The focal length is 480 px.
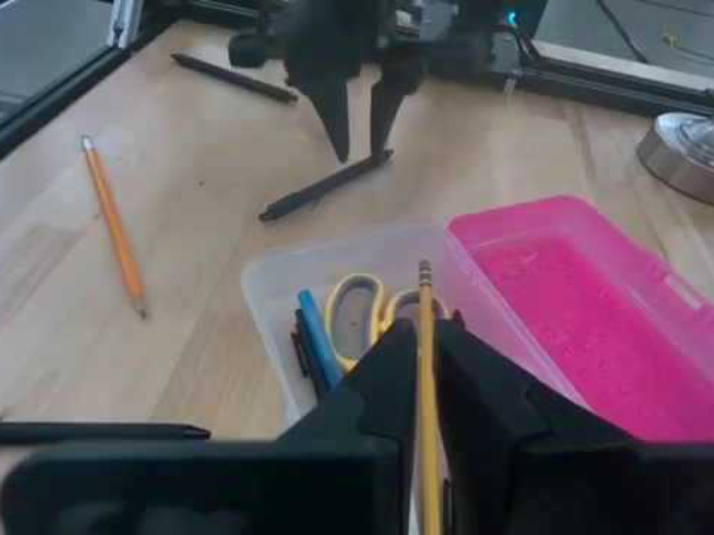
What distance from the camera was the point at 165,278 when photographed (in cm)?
30.5

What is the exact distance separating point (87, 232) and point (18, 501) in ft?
1.074

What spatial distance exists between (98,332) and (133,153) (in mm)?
174

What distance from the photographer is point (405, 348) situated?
0.088 metres

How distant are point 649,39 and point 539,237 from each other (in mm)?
3977

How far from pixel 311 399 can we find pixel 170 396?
72mm

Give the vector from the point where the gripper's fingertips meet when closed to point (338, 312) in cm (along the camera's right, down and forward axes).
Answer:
(-2.7, 0.9, 18.7)

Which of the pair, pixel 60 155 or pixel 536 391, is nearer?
pixel 536 391

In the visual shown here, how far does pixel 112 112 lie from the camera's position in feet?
1.399

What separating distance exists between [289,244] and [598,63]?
0.548 meters

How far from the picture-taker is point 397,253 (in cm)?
32.0

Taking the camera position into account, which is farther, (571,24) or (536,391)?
(571,24)

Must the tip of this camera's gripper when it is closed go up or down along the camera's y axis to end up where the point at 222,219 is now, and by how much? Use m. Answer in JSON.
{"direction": "up", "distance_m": 0.053}

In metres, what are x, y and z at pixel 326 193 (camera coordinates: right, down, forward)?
(-0.023, -0.058, 0.384)

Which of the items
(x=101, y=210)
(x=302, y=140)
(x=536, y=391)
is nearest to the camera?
(x=536, y=391)

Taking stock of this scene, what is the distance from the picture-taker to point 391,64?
33.1cm

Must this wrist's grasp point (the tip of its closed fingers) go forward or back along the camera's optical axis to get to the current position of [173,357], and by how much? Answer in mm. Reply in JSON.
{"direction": "forward", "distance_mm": 160}

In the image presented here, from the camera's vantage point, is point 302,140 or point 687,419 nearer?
point 687,419

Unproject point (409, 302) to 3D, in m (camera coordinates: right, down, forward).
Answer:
(0.033, 0.022, 0.302)

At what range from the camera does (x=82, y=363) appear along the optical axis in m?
0.259

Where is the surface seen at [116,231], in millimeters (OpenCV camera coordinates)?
(-156, -24, 323)

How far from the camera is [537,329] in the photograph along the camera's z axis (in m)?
0.308

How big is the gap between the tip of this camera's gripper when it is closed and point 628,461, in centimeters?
7.1

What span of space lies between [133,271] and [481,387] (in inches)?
10.82

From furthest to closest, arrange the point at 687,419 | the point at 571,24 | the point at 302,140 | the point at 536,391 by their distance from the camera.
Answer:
the point at 571,24 → the point at 302,140 → the point at 687,419 → the point at 536,391

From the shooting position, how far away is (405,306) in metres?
0.302

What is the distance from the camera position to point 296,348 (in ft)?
0.903
